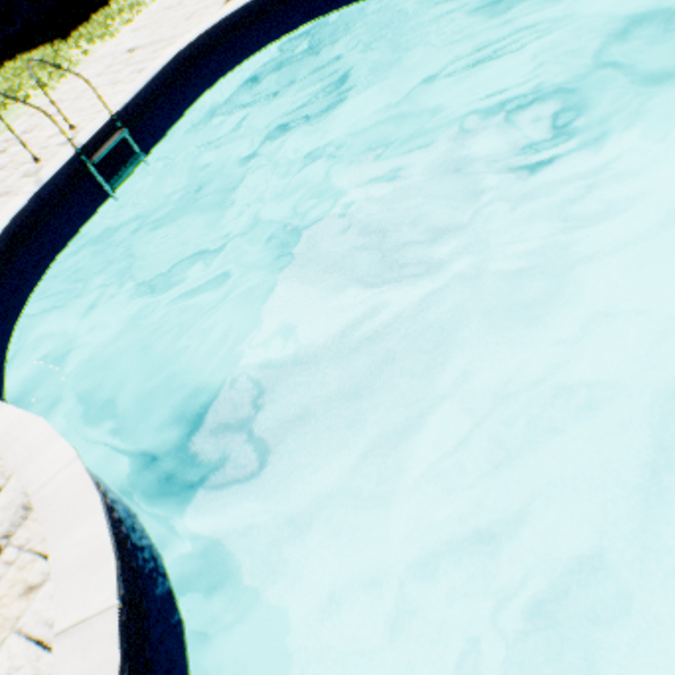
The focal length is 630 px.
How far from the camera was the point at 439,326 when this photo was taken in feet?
21.8

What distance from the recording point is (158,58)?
836cm

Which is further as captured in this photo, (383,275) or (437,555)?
(383,275)

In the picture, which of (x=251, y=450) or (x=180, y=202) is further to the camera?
(x=180, y=202)

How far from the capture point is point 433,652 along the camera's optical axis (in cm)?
475

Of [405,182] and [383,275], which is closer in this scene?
[383,275]

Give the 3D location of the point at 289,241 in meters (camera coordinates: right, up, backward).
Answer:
(-0.68, 1.38, -8.73)

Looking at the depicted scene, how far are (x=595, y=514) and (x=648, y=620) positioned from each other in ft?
2.48

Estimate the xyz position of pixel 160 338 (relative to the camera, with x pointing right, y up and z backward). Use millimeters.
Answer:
(-2359, 37, -8431)

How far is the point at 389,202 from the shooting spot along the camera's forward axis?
27.5ft

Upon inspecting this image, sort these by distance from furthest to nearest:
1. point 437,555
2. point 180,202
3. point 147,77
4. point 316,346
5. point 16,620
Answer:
point 180,202 > point 147,77 > point 316,346 > point 437,555 > point 16,620

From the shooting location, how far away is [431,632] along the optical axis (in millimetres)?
4829

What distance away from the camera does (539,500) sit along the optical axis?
5099 millimetres

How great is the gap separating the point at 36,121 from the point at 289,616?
740 cm

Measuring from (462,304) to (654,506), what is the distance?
2.68 metres

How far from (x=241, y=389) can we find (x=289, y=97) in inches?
191

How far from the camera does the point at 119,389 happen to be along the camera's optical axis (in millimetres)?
7708

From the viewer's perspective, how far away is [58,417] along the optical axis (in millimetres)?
6385

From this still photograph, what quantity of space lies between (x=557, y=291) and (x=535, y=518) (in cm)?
234

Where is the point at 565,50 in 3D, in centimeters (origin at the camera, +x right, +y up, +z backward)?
(304, 387, -810)

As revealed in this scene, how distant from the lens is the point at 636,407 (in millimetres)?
5242

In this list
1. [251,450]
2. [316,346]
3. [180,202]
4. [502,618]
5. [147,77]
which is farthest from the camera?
[180,202]

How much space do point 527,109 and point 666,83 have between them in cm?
170
